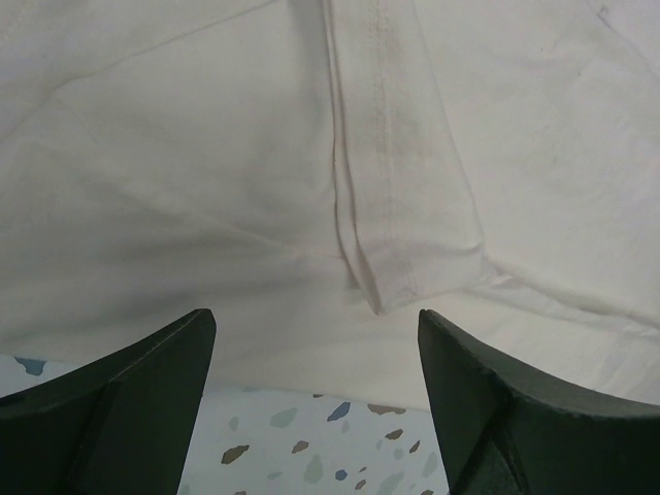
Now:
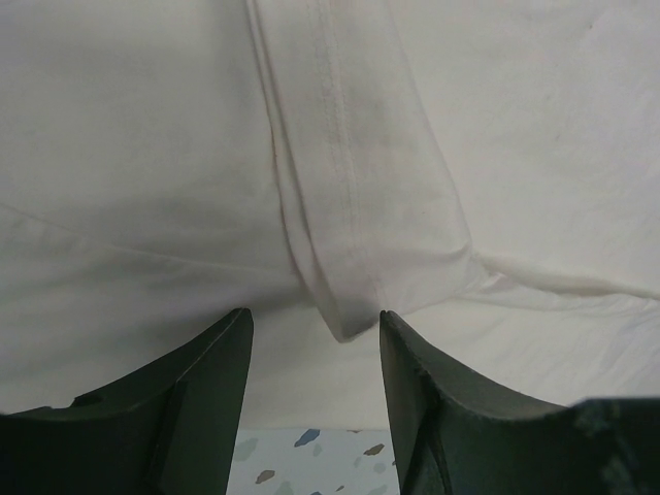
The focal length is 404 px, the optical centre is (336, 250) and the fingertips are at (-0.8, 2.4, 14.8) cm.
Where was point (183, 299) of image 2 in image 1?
[256, 270]
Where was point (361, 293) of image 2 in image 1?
[397, 272]
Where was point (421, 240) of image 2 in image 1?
[443, 235]
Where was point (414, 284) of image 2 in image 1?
[438, 268]
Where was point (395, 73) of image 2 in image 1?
[431, 101]
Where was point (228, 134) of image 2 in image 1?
[303, 141]
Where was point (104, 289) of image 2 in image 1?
[202, 256]
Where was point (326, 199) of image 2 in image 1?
[371, 196]
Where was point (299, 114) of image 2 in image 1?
[357, 128]
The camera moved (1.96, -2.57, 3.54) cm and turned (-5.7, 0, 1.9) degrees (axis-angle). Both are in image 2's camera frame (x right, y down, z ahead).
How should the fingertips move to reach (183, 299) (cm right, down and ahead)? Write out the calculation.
Same point in image 1: (256, 270)
Lens distortion: small
Without the rotation = (256, 270) rotated by (5.7, 0, -1.9) degrees = (256, 232)
Shift in x = 256 − 183 = 73 px
Pixels from centre = 256 − 336 = -80 px
Depth = (focal length × move right − pixels from centre × move ahead) ÷ shift = (404 × 1.96 − (-80) × 3.54) ÷ 73 = (791.84 − (-283.2)) ÷ 73 = 1075.04 ÷ 73 = 14.7 cm
Right of the camera = (x − centre x) × depth ÷ focal length = (183 − 336) × 14.7 ÷ 404 = -5.6 cm
Down from the camera = (y − centre y) × depth ÷ focal length = (299 − 250) × 14.7 ÷ 404 = 1.8 cm
From the fingertips = (right, down, depth) − fingertips = (-5.6, 1.8, 14.7) − (-0.8, 2.4, 14.8) = (-4.8, -0.6, -0.1) cm
Between the fingers? maybe
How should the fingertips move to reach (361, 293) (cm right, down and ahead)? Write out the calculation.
Same point in image 1: (397, 272)
Lens distortion: small
Without the rotation = (397, 272) rotated by (5.7, 0, -1.9) degrees = (397, 230)
Shift in y = 230 − 293 = -63 px
Pixels from centre = 230 − 250 = -20 px
Depth = (focal length × move down − pixels from centre × move ahead) ÷ shift = (404 × (-2.57) − (-20) × 3.54) ÷ (-63) = (-1038.28 − (-70.8)) ÷ (-63) = -967.48 ÷ (-63) = 15.4 cm
Right of the camera = (x − centre x) × depth ÷ focal length = (361 − 336) × 15.4 ÷ 404 = 1.0 cm
Down from the camera = (y − centre y) × depth ÷ focal length = (293 − 250) × 15.4 ÷ 404 = 1.6 cm
From the fingertips = (right, down, depth) − fingertips = (1.0, 1.6, 15.4) − (-0.8, 2.4, 14.8) = (1.8, -0.8, 0.6) cm
Between the fingers? maybe
